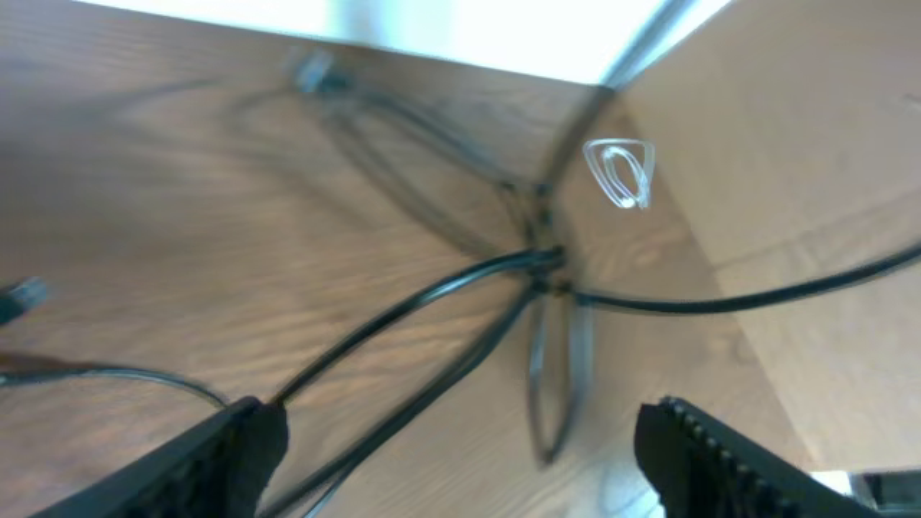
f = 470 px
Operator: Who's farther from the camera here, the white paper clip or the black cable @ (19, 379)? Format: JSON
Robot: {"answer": "white paper clip"}
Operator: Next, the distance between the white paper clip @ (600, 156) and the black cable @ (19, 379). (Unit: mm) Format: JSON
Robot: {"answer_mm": 768}
